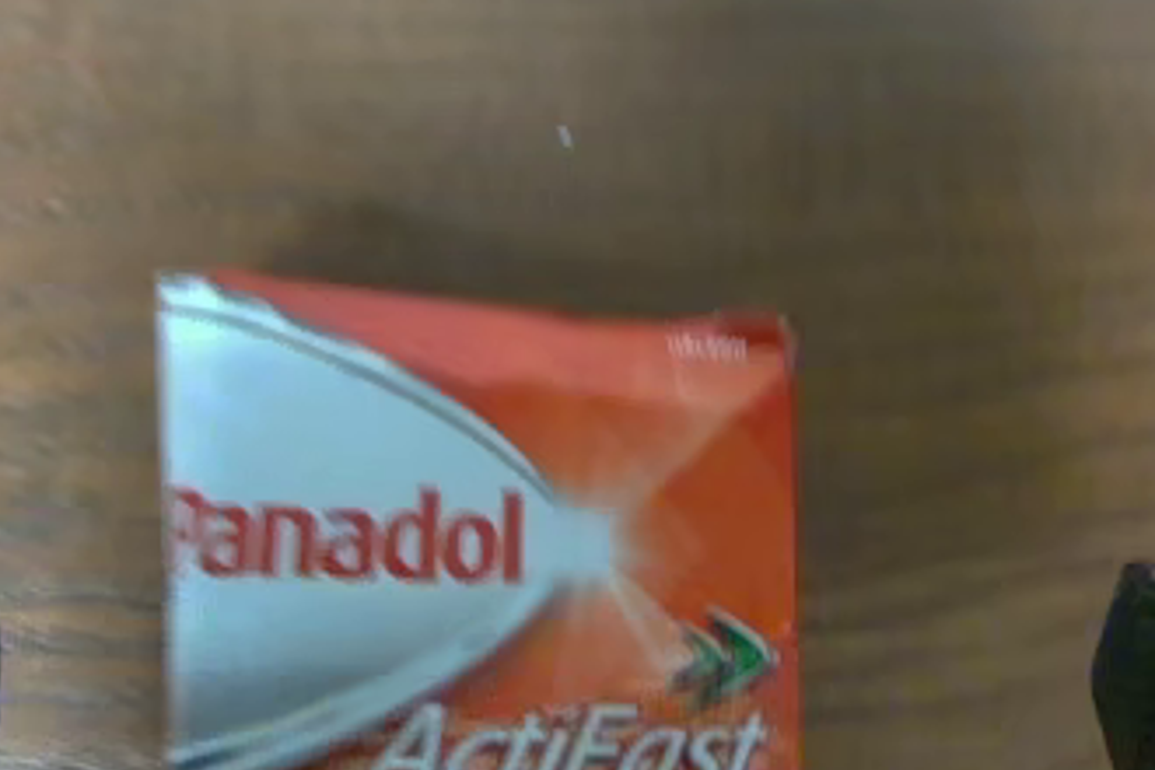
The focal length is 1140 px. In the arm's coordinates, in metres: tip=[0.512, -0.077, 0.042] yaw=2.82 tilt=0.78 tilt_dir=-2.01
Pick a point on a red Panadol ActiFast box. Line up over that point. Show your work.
Red Panadol ActiFast box: at (477, 575)
Going straight down, the gripper lands at: (520, 652)
Gap right in the image ≈ -0.004 m
Gap up in the image ≈ 0.007 m
Image right, in the arm's axes = (cos(yaw), sin(yaw)) = (cos(2.82), sin(2.82)) = (-0.949, 0.316)
Image up, in the arm's axes = (-sin(yaw), cos(yaw)) = (-0.316, -0.949)
Move = gap right * image right + gap up * image up = -0.004 * (-0.949, 0.316) + 0.007 * (-0.316, -0.949) = (0.002, -0.008) m
Target = tip + move = (0.512, -0.077) + (0.002, -0.008) = (0.514, -0.085) m
Distance to move = sqrt(0.002^2 + (-0.008)^2) = 0.008 m
Lined up before moving (within 0.02 m)? 0.008 < 0.02, so yes
